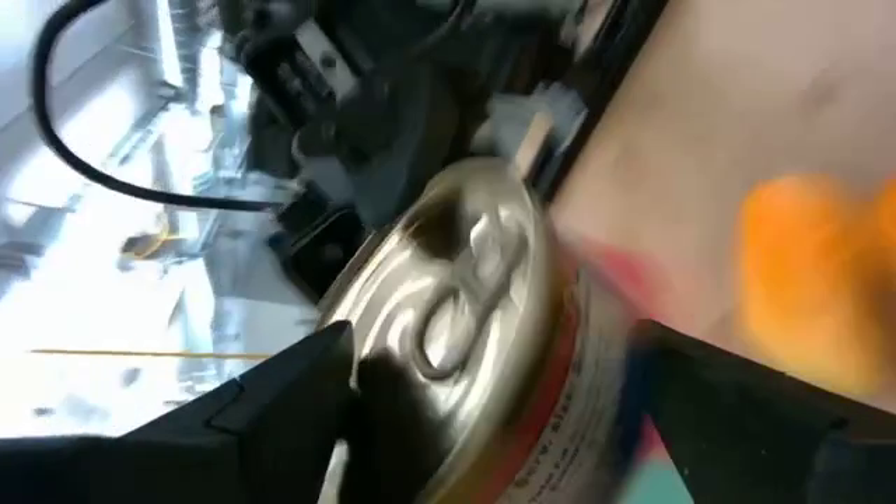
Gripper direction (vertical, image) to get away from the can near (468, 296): down.
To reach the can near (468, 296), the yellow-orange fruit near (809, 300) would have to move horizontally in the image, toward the left.
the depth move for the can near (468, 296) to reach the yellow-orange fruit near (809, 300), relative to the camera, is farther
